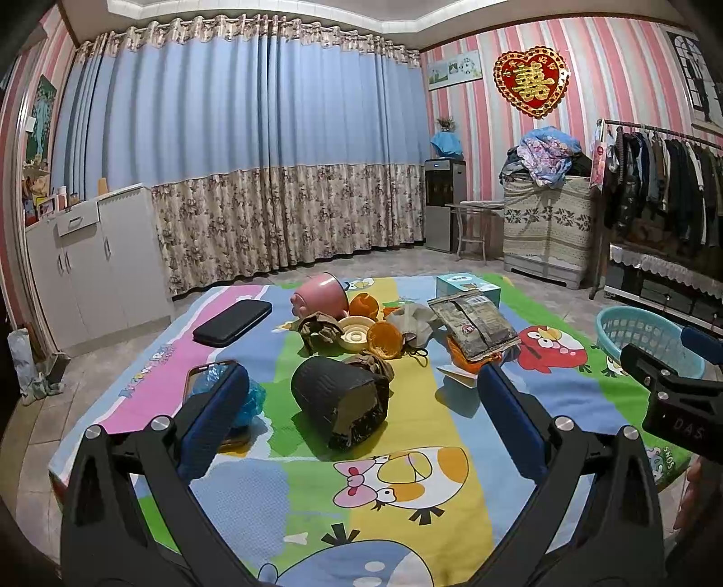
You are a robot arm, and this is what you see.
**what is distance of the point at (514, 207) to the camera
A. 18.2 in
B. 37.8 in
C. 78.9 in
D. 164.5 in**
C.

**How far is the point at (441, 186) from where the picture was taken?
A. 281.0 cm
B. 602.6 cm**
A.

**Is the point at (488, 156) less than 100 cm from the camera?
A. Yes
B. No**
B.

